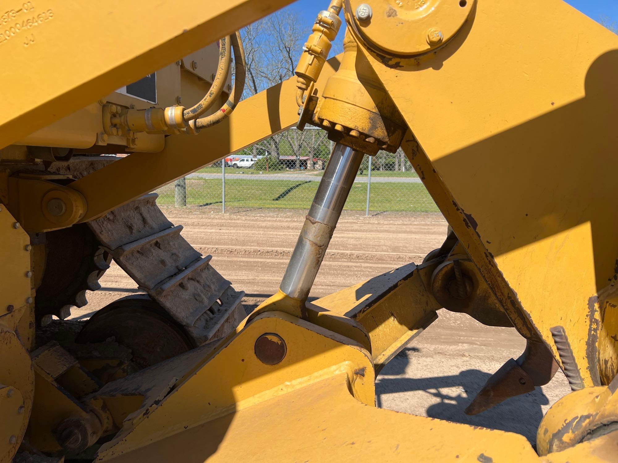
Measured from the camera, the chrome cylinder rod is 208 cm away.
Checking the surface at (581, 319) against the yellow hydraulic hose at pixel (234, 89), the one with less depth is the surface at (581, 319).
Between the surface at (375, 9) and the surface at (121, 342), the more distant from the lens is the surface at (121, 342).
